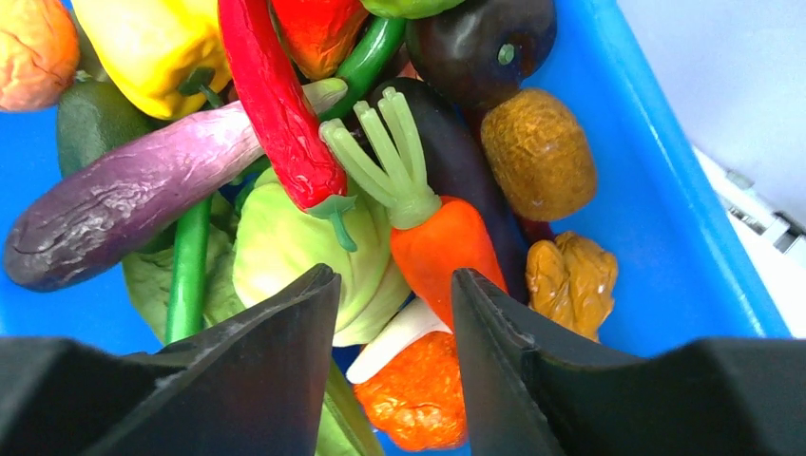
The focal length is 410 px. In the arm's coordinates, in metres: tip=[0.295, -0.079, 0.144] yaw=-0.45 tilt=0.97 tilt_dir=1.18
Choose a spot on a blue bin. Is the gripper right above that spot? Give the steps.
Blue bin: pixel (692, 294)
Where the gripper would land: (398, 274)
Error right in the picture ~ 0.120 m
Error up in the picture ~ -0.007 m
Picture right, in the arm's axes = (cos(yaw), sin(yaw)) = (cos(-0.45), sin(-0.45)) = (0.900, -0.435)
Picture up, in the arm's axes = (-sin(yaw), cos(yaw)) = (0.435, 0.900)
Move = error right * picture right + error up * picture up = 0.120 * (0.900, -0.435) + (-0.007) * (0.435, 0.900) = (0.105, -0.058) m
Goal = tip + move = (0.295, -0.079) + (0.105, -0.058) = (0.400, -0.137) m
Distance to move = sqrt(0.105**2 + (-0.058)**2) = 0.120 m
Lined up (within 0.02 m)? 0.120 >= 0.02, so no
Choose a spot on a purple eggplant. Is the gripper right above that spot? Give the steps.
Purple eggplant: pixel (99, 216)
Where the gripper would land: (398, 274)
Error right in the picture ~ -0.130 m
Error up in the picture ~ 0.024 m
Picture right, in the arm's axes = (cos(yaw), sin(yaw)) = (cos(-0.45), sin(-0.45)) = (0.900, -0.435)
Picture up, in the arm's axes = (-sin(yaw), cos(yaw)) = (0.435, 0.900)
Move = error right * picture right + error up * picture up = -0.130 * (0.900, -0.435) + 0.024 * (0.435, 0.900) = (-0.107, 0.078) m
Goal = tip + move = (0.295, -0.079) + (-0.107, 0.078) = (0.188, -0.001) m
Distance to move = sqrt((-0.107)**2 + 0.078**2) = 0.132 m
Lined up (within 0.02 m)? 0.132 >= 0.02, so no
